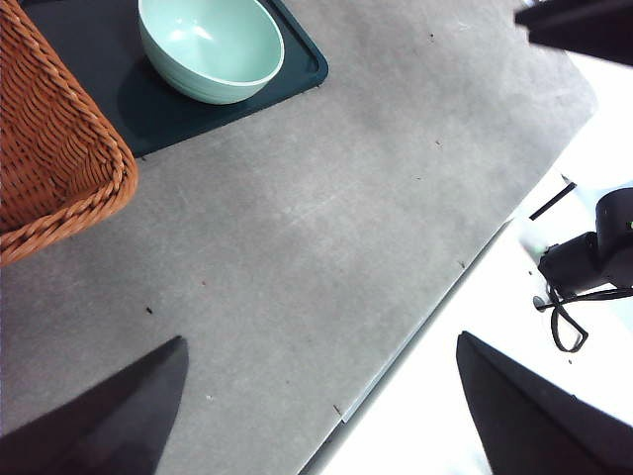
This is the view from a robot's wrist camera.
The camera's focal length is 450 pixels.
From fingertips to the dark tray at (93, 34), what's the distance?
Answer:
14.8 inches
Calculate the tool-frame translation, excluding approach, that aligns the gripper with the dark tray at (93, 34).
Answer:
7.6 inches to the left, 3.9 inches up
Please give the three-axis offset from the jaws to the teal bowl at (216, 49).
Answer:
4.1 inches to the left, 3.5 inches up, 14.1 inches forward
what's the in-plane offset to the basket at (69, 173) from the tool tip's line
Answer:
6.6 inches to the left, 0.3 inches up
